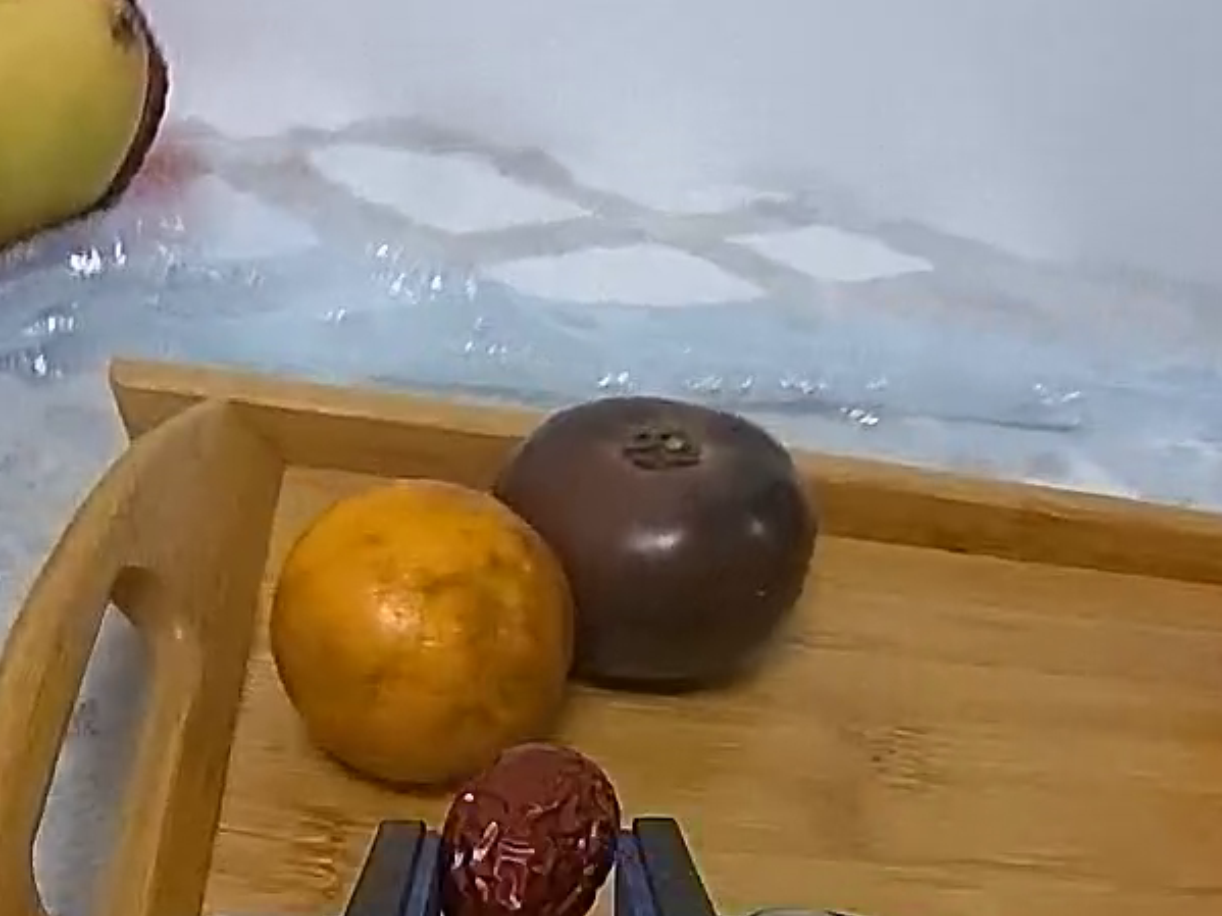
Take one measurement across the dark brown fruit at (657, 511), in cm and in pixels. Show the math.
Real size: about 6.3 cm
Opposite edges: (607, 399), (733, 680)
Apparent size = sqrt((733 - 607)^2 + (680 - 399)^2) = 308 px
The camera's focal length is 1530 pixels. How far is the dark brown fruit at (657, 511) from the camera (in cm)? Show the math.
Distance = focal length * real size / apparent size = 1530 * 6.3 / 308 = 31.3 cm
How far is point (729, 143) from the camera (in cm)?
69.3
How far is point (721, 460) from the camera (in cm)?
30.1
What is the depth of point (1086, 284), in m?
0.652
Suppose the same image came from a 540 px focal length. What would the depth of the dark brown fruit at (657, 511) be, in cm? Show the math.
Distance = focal length * real size / apparent size = 540 * 6.3 / 308 = 11.0 cm
